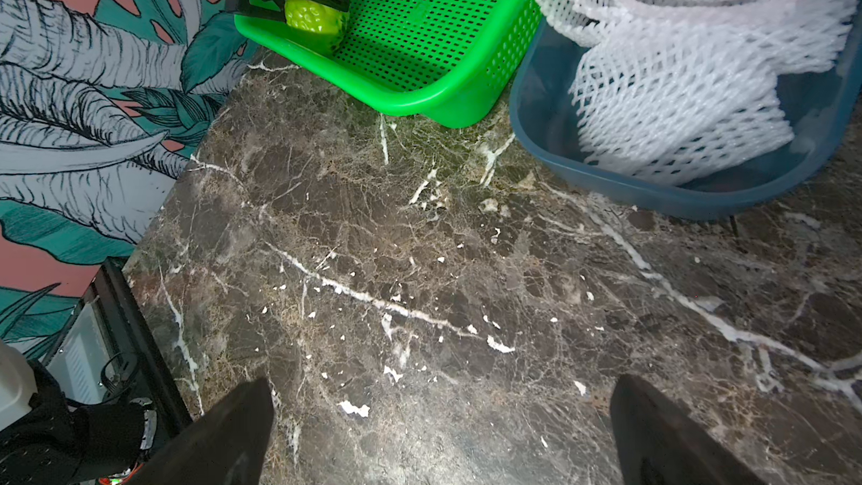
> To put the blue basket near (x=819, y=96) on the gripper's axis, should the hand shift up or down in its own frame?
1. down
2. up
2.
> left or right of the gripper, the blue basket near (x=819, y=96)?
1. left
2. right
2.
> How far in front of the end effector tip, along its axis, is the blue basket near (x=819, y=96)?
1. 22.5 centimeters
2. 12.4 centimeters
2.
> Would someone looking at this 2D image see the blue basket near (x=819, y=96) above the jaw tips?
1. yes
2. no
1.
